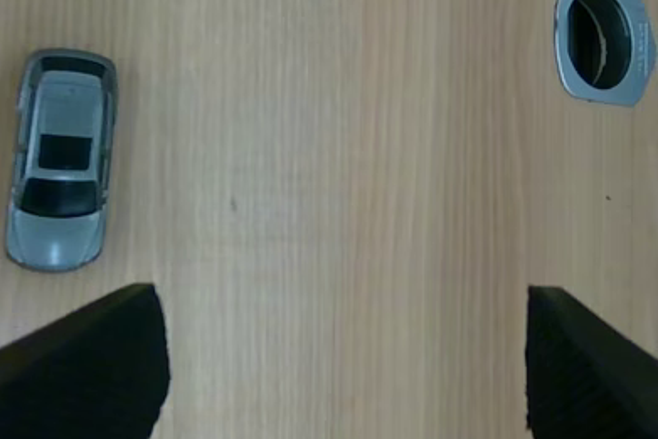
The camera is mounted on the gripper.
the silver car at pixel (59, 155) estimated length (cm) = 6.6
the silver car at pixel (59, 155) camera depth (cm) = 19.1
